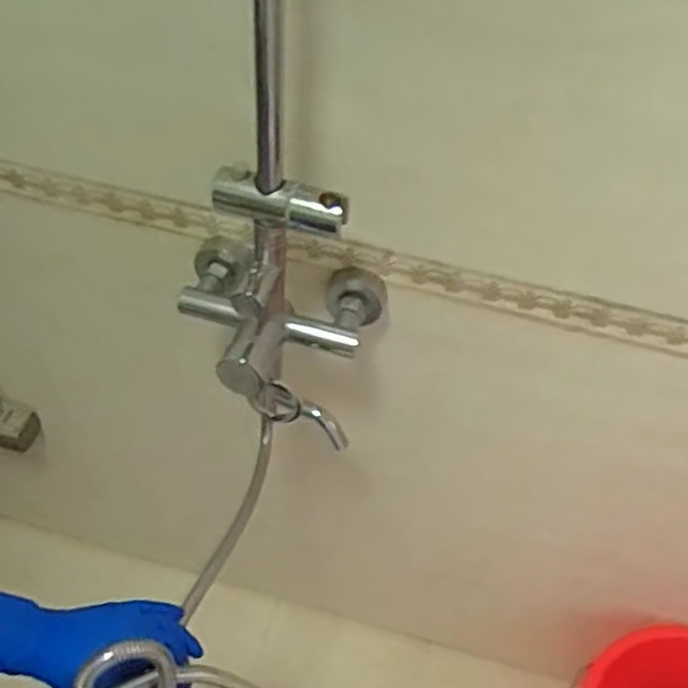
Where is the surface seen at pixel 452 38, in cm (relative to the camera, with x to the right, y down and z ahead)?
(8.6, -24.1, 61.6)

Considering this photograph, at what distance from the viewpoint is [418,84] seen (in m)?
0.647

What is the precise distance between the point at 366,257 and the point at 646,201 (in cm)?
27.0

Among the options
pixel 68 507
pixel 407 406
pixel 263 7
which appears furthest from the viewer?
pixel 68 507

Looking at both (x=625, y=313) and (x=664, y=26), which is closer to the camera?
(x=664, y=26)

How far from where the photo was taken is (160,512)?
146.6cm

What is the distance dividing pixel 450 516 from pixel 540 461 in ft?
0.582

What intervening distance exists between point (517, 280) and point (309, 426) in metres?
0.344

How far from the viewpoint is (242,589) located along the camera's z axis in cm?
136.2

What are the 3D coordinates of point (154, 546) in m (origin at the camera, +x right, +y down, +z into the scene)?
(-0.379, 0.406, 1.526)

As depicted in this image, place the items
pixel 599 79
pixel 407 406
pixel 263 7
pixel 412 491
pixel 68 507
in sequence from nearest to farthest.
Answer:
1. pixel 263 7
2. pixel 599 79
3. pixel 407 406
4. pixel 412 491
5. pixel 68 507

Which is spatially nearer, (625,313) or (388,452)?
(625,313)

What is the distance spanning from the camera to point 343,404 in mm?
984

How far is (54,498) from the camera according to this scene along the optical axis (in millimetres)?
1457

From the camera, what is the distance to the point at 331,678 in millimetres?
1332

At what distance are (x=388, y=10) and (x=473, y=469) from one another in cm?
60.2

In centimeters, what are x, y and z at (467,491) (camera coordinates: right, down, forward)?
(16.8, 20.1, 103.6)

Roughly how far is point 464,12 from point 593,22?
97 millimetres

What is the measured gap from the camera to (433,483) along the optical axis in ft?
3.417

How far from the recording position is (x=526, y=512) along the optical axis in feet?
3.402

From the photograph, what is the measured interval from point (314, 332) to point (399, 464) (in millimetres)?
334

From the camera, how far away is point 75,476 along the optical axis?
1423mm

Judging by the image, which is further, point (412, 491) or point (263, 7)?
point (412, 491)
